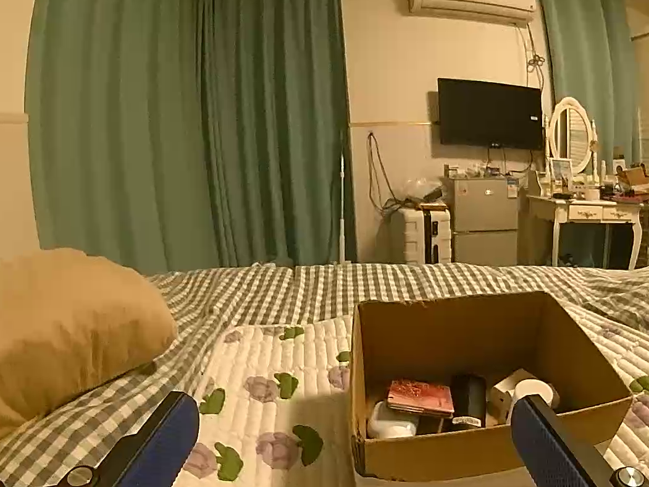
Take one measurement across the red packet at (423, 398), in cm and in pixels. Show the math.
Physical size: about 6.8 cm
Opposite edges: (387, 392), (453, 403)
Apparent size = sqrt((453 - 387)^2 + (403 - 392)^2) = 67 px
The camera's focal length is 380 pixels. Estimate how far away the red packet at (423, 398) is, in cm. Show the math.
Distance = focal length * physical size / apparent size = 380 * 6.8 / 67 = 38.6 cm
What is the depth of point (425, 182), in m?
2.049
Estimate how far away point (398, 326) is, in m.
0.399
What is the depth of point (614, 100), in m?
2.085
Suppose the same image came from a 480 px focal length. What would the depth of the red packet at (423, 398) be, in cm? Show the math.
Distance = focal length * physical size / apparent size = 480 * 6.8 / 67 = 48.7 cm
